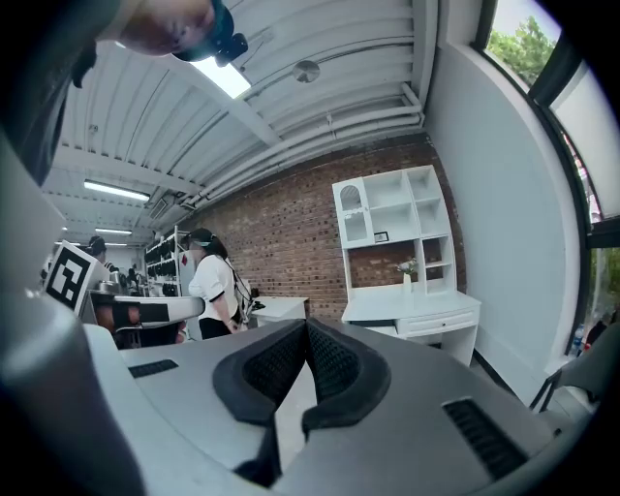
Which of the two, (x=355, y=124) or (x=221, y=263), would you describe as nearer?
(x=221, y=263)

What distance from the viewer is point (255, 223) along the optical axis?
2.109 metres

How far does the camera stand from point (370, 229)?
3.982 feet

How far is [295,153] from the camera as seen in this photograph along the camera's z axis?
1.620 m

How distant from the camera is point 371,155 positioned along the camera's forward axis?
1.518 meters

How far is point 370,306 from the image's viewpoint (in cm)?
109.0

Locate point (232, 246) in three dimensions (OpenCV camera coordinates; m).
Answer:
(-1.256, 0.046, 2.273)

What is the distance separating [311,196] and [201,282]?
1.482 m

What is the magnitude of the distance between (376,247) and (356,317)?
2.661 feet

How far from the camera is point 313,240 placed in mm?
1751

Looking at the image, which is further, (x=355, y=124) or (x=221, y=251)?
(x=355, y=124)

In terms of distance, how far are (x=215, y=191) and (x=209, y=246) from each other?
164.6 centimetres

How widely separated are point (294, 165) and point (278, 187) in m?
0.384

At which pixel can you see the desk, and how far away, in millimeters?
(416, 310), 828 millimeters

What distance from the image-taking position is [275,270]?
6.335 ft

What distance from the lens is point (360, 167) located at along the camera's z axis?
156.5cm

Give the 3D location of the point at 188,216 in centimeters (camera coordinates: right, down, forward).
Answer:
(-277.5, -62.9, 279.7)
